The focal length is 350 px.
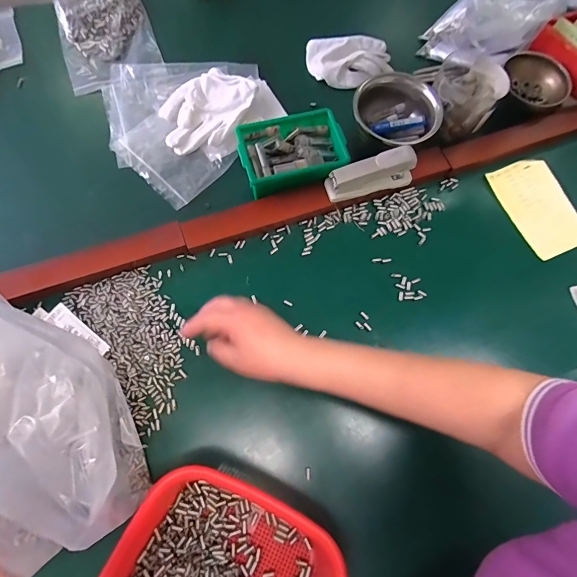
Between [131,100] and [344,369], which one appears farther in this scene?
[131,100]

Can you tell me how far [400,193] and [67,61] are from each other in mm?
577

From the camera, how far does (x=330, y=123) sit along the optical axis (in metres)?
0.515

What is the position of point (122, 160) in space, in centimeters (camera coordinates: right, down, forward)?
(-24.5, -18.9, 51.8)

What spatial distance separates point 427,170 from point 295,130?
8.10 inches

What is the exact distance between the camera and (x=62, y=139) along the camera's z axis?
24.48 inches

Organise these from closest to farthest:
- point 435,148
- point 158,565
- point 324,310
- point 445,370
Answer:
point 445,370 < point 158,565 < point 324,310 < point 435,148

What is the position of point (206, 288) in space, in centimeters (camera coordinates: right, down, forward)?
(-11.2, 0.0, 47.6)

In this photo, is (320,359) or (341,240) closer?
(320,359)

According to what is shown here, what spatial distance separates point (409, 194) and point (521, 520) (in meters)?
0.446

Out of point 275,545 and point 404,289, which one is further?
point 404,289

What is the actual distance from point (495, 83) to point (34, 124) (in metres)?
0.755

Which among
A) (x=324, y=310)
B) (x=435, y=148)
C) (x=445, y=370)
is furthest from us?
(x=435, y=148)

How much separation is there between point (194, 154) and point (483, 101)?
449mm

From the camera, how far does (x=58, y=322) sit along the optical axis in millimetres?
436

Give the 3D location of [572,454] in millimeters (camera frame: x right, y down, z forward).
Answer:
(190, 112, 235)

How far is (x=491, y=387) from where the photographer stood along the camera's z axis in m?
0.296

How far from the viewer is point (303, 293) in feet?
1.567

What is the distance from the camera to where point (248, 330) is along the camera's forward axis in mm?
341

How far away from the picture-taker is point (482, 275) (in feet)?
1.624

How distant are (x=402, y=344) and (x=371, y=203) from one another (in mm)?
211

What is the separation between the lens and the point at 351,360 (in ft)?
1.075

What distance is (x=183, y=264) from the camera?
1.583 ft
